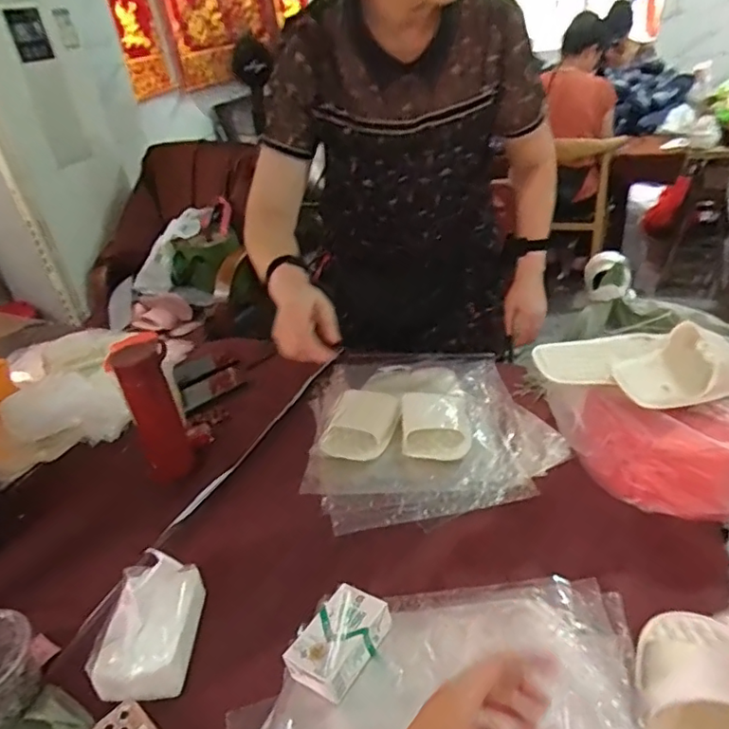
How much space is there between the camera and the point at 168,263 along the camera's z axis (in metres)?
1.787

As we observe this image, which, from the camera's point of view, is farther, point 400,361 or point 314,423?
point 400,361

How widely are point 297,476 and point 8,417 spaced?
1.737 ft

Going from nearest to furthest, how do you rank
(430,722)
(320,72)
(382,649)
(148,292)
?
(430,722) → (382,649) → (320,72) → (148,292)

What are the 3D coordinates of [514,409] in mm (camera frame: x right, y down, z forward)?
(253, 78, 936)

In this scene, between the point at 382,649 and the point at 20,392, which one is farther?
the point at 20,392

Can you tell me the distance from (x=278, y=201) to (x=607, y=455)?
610 millimetres

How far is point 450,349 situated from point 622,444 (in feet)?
1.650

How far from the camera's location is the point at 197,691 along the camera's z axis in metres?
0.568

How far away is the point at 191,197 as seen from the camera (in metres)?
1.904

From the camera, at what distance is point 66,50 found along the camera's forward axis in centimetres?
200.7

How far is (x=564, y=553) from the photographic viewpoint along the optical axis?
0.663m

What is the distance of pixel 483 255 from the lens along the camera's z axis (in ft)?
3.637

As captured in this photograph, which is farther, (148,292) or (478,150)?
(148,292)

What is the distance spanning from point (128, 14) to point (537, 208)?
2103mm

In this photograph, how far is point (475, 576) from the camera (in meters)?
0.655

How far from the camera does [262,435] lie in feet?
2.997

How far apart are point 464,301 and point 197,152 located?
1.251 m

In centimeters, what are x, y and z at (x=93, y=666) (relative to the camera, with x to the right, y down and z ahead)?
(-27.5, 30.8, 54.8)

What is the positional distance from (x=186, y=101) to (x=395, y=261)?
78.15 inches

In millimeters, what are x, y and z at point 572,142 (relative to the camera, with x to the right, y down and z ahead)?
(727, -764, 2020)

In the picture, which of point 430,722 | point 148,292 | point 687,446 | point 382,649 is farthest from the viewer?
point 148,292

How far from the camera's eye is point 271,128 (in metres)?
0.883
